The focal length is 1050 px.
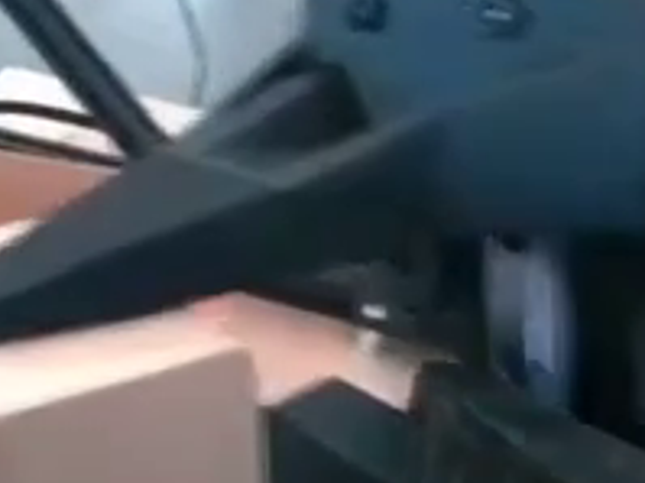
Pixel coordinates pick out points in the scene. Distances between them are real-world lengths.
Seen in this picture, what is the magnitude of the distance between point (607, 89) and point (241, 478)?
0.196 feet

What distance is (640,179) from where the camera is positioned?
13.2 centimetres

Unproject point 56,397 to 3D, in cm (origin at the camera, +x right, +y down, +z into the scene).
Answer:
(-2.6, 1.5, 10.0)

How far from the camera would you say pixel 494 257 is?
0.516 ft

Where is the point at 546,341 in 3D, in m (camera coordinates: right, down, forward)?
(0.030, 0.014, 0.159)

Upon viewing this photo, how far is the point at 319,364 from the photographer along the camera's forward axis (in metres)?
0.60

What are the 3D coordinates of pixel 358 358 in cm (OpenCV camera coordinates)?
(1.6, 6.5, 61.0)

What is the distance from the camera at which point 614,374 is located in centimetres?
15.9

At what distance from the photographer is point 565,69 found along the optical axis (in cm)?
12.8

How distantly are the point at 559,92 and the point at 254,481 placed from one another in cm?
5.6

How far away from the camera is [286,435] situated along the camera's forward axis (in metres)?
0.16

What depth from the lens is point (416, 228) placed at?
134 millimetres

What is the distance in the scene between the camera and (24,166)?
0.60 metres

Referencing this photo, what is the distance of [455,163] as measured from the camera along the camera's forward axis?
133 mm
